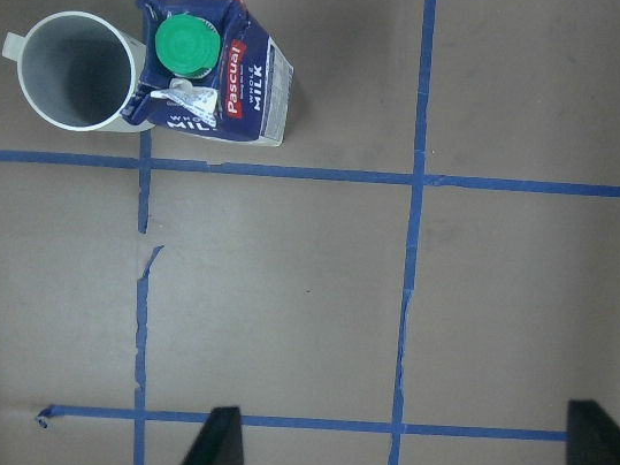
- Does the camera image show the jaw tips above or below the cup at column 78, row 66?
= below
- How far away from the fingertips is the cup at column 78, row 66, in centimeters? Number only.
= 42
